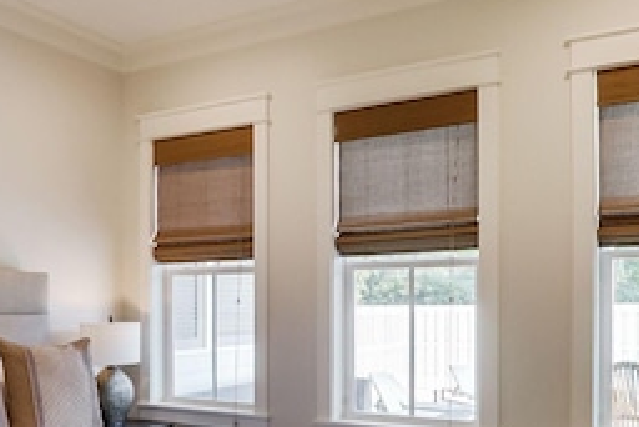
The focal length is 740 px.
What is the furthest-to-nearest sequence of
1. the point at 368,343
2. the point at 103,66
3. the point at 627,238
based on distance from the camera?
1. the point at 103,66
2. the point at 368,343
3. the point at 627,238

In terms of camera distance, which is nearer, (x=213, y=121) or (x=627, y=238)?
(x=627, y=238)

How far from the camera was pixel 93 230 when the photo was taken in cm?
453

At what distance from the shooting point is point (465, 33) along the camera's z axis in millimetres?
3849

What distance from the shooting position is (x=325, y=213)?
4.06 metres

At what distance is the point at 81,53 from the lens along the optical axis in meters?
4.54

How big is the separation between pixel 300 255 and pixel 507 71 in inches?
54.9

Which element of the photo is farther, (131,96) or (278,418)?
(131,96)

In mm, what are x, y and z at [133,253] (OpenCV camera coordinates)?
(-1213, 269, 4691)

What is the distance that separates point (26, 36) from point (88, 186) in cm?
91

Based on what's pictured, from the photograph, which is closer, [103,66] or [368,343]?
[368,343]

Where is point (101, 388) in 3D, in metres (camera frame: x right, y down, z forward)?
(-1.25, 1.00, 4.01)

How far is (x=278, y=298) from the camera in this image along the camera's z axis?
13.6 feet

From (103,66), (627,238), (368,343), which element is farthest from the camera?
(103,66)

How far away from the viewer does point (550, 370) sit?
3.44 metres

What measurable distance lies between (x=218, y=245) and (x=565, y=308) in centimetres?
198

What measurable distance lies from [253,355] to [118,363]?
2.56 ft

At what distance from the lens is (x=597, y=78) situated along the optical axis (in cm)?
352

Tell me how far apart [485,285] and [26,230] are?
2516 millimetres

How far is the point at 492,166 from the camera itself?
12.1 ft

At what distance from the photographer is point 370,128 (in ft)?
13.2

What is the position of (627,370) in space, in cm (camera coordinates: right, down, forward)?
(138, 72, 338)

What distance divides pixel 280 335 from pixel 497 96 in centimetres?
168
